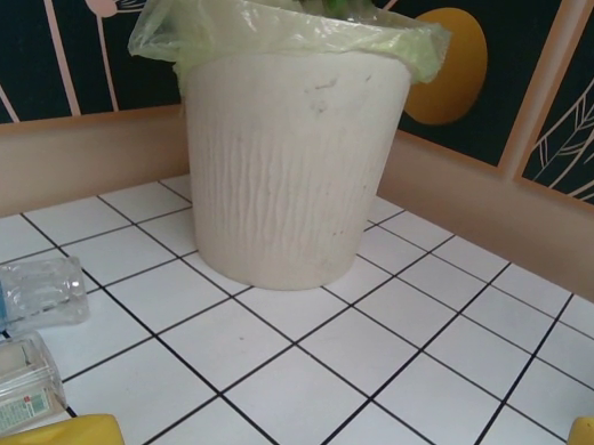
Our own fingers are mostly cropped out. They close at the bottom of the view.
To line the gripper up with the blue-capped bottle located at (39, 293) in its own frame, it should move 28.0 cm to the left and 12.8 cm down.
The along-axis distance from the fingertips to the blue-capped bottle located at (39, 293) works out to 29.3 cm.
